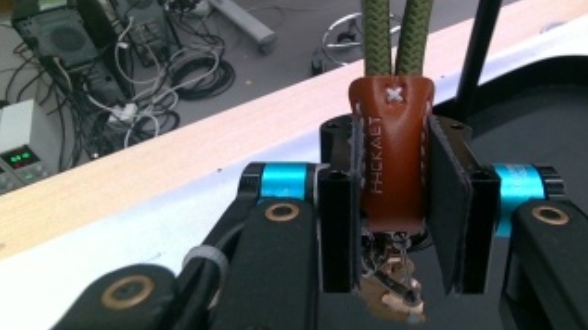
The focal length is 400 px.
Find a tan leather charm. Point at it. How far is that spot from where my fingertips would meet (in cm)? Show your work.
Where the fingertips would meet: at (386, 158), depth ≈ 11.4 cm
Tan leather charm: at (392, 99), depth ≈ 8.4 cm
Ahead = object depth - fingertip depth = 8.4 - 11.4 = -3.0 cm
Right of the fingertips ≈ -0.1 cm
Down from the fingertips ≈ -1.4 cm
Distance = sqrt(ahead^2 + right^2 + down^2) = sqrt((-3.0)^2 + (-0.1)^2 + (-1.4)^2) = 3.3 cm
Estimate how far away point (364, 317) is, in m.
0.21
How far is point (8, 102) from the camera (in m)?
1.46
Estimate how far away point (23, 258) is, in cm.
25.1
